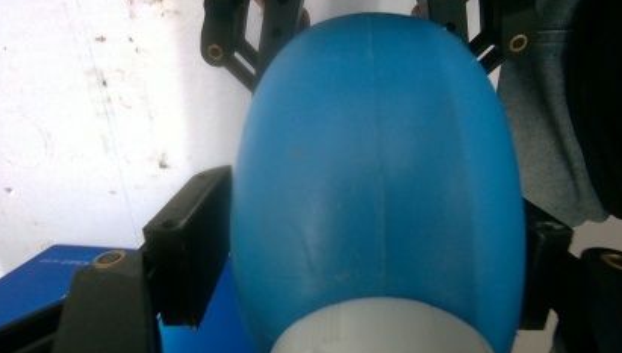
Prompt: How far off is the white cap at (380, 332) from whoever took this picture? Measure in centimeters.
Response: approx. 5.3 cm

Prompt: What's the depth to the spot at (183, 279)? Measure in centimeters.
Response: approx. 7.4 cm

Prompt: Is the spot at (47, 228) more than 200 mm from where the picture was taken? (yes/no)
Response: yes

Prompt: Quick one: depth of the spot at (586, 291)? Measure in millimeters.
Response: approx. 63 mm

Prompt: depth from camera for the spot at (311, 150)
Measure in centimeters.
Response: approx. 6.4 cm

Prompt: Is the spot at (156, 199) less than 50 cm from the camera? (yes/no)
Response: yes

